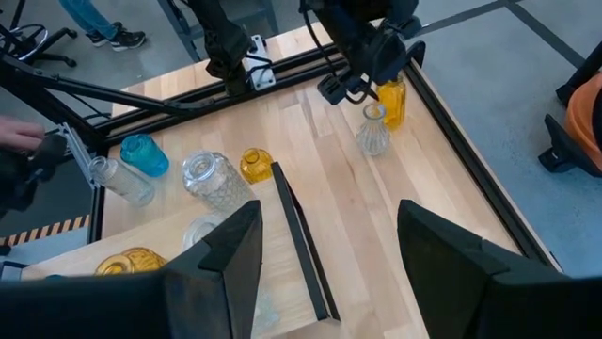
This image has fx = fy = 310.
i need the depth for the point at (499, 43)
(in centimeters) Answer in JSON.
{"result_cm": 171.1}

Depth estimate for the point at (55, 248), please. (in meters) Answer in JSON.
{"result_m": 1.566}

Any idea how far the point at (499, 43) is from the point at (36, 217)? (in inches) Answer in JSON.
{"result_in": 108.2}

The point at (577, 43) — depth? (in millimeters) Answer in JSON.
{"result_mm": 1625}

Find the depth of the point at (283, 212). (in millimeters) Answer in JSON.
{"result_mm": 416}

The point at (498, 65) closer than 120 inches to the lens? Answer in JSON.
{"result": true}

